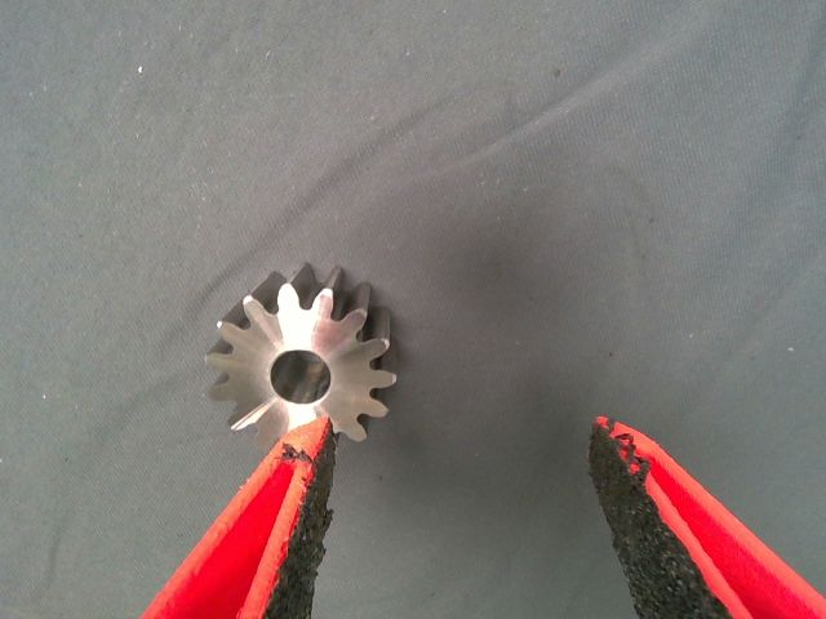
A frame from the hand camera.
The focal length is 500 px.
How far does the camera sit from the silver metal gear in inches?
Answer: 5.2
